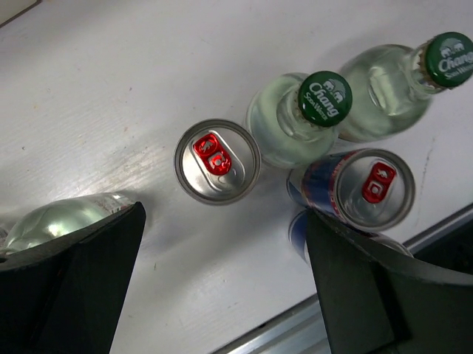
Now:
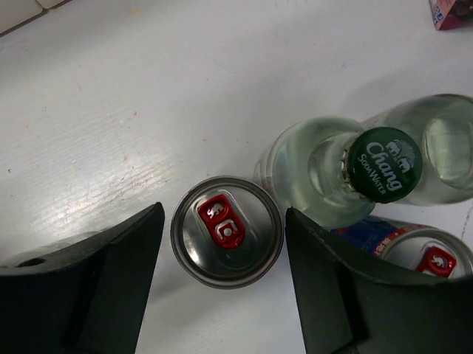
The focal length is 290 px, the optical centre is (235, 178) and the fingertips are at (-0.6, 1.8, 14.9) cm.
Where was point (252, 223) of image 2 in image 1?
[236, 155]
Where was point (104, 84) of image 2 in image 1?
[100, 64]
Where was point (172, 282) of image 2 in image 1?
[174, 235]
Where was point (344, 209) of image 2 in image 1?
[307, 145]
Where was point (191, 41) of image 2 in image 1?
[175, 20]
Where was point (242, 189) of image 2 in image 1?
[226, 129]
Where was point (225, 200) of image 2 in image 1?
[214, 138]
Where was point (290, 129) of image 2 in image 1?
[263, 87]
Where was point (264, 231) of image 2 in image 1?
[246, 160]
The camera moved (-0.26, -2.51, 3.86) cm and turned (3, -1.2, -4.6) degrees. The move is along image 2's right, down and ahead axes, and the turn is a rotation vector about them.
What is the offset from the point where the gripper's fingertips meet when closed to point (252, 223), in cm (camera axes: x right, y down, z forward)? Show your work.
In image 1: (236, 155)
Lens distortion: small
Corrected for the turn = (236, 155) rotated by (-3, 1.2, 4.6) degrees = (243, 171)
Disparity in y = 171 - 223 = -52 px
Pixels from centre = 171 - 178 = -7 px
Depth = (focal length * move down - pixels from centre * move ahead) / disparity = (290 * (-2.51) - (-7) * 3.86) / (-52) = (-727.9 - (-27.02)) / (-52) = -700.88 / (-52) = 13.5 cm
Right of the camera = (x - centre x) * depth / focal length = (252 - 235) * 13.5 / 290 = 0.8 cm
Down from the camera = (y - centre y) * depth / focal length = (223 - 178) * 13.5 / 290 = 2.1 cm
From the fingertips = (right, down, depth) - fingertips = (0.8, 2.1, 13.5) - (-0.6, 1.8, 14.9) = (1.4, 0.3, -1.4) cm
Is that point where the fingertips would close? yes
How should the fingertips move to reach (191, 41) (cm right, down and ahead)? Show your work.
In image 1: (175, 20)
Lens distortion: small
Corrected for the turn = (175, 20) rotated by (-3, 1.2, 4.6) degrees = (195, 36)
Disparity in y = 36 - 41 = -5 px, too small to triangulate
Depth by eye ~ 26.5 cm
Right of the camera ~ -4.0 cm
Down from the camera ~ -12.7 cm
From the fingertips = (right, down, depth) - fingertips = (-4.0, -12.7, 26.5) - (-0.6, 1.8, 14.9) = (-3.4, -14.5, 11.6) cm
Is that point where the fingertips would close? no
